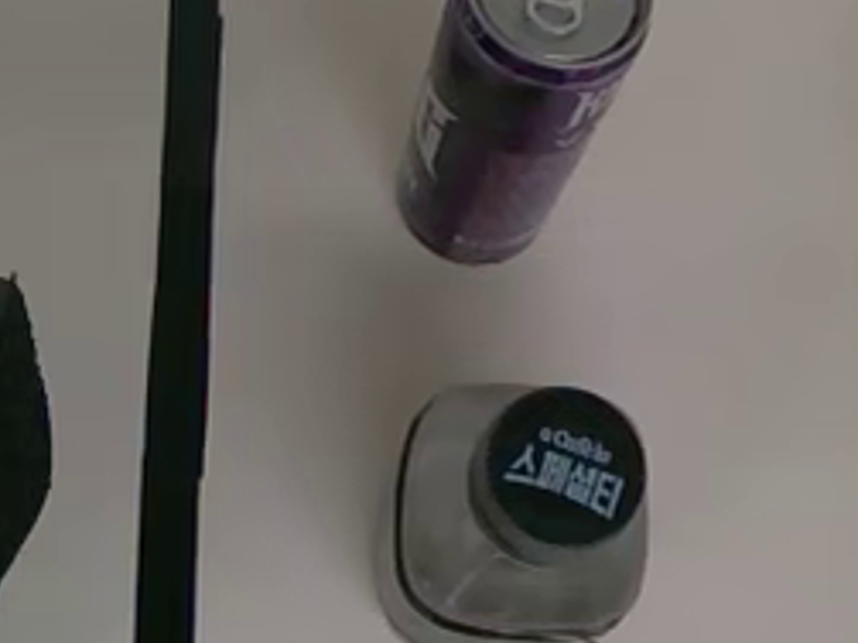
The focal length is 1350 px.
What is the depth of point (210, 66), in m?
0.51
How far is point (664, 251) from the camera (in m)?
0.52
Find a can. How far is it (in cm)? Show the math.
Location: (548, 5)
Edge pixels: (433, 60), (603, 111)
Size in the image = √((603 - 433)² + (111 - 60)²) = 177 px
True size ≈ 5.2 cm
Distance from the camera = focal length · true size / size in the image = 1350 · 5.2 / 177 = 39.7 cm
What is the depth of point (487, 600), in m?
0.33
